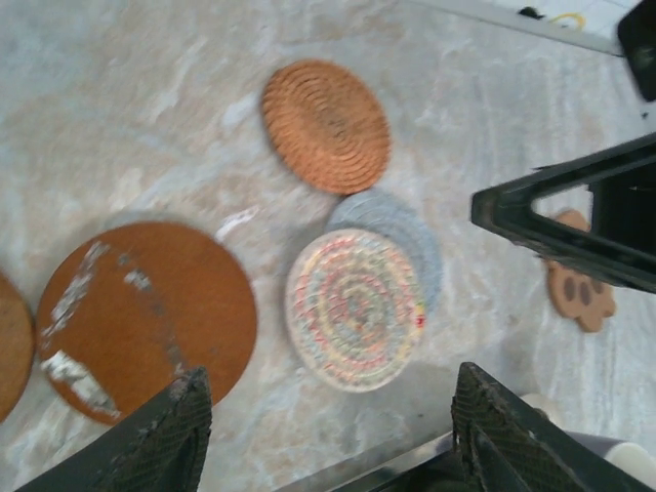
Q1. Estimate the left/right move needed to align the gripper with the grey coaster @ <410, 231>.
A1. Right: 2.5 inches.

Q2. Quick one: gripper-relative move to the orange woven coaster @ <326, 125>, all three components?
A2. Left: 0.1 inches, up: 0.6 inches and forward: 9.4 inches.

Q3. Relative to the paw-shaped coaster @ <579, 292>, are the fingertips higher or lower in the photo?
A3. Lower.

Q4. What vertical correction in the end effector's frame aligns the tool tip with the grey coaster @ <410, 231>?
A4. Down: 2.4 inches.

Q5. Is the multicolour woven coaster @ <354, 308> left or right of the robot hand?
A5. Right.

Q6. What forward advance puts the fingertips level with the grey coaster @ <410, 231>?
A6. Approximately 8.5 inches.

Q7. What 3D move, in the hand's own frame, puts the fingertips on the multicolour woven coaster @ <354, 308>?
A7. Right: 0.6 inches, down: 3.5 inches and forward: 6.1 inches.

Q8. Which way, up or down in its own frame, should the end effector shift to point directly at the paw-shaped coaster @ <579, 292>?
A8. Down.

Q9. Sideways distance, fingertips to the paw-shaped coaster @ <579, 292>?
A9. Right: 10.0 inches.

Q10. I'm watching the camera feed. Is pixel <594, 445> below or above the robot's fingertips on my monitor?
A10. Below.

